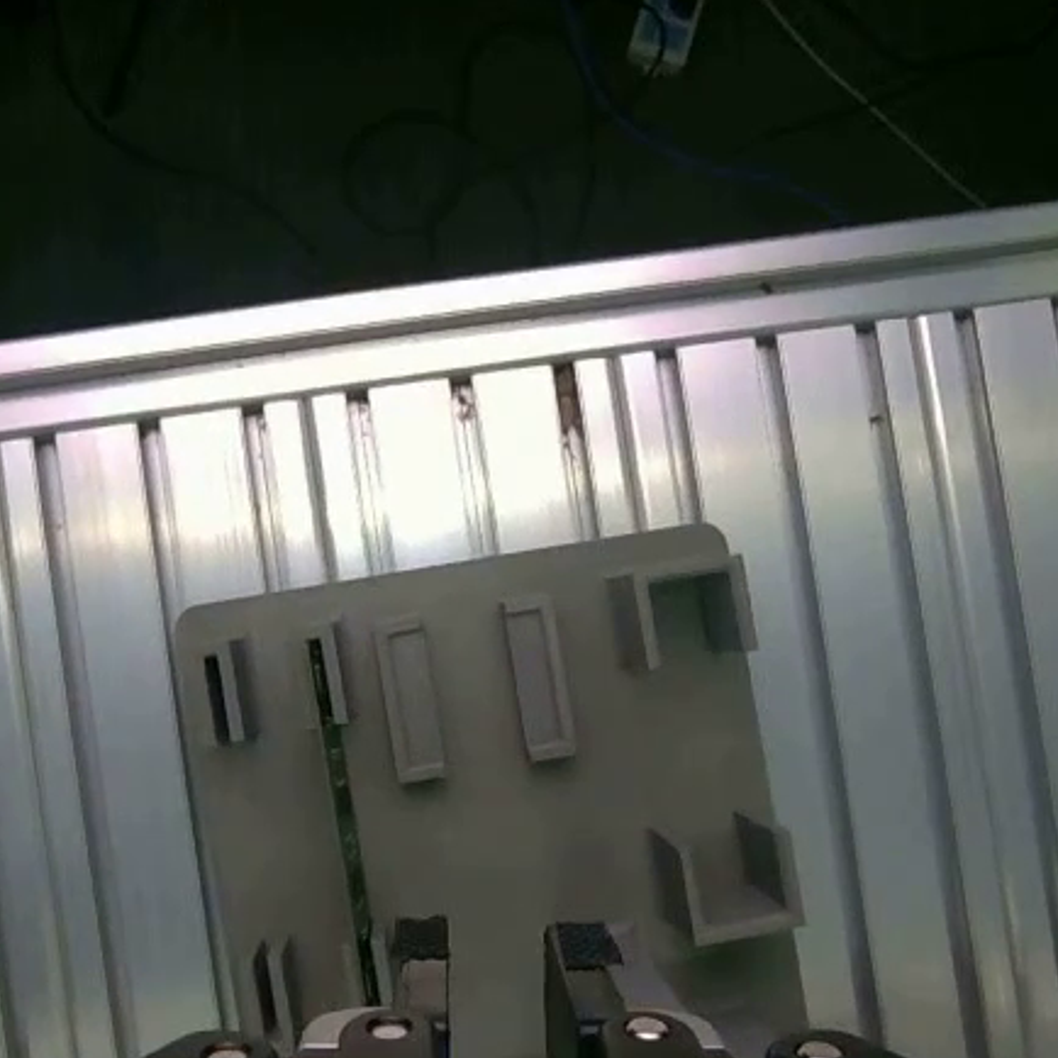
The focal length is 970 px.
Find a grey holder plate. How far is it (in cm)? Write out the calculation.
Pixel: (554, 756)
Opposite edges: (213, 902), (769, 809)
Size in pixels = sqrt((769 - 213)^2 + (902 - 809)^2) = 564 px
Real size ≈ 20.6 cm
Distance = focal length * real size / size in pixels = 970 * 20.6 / 564 = 35.4 cm
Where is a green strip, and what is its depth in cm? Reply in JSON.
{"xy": [332, 749], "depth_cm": 34.8}
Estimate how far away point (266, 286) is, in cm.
115.9
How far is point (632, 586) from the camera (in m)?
0.32
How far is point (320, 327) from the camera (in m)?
0.36
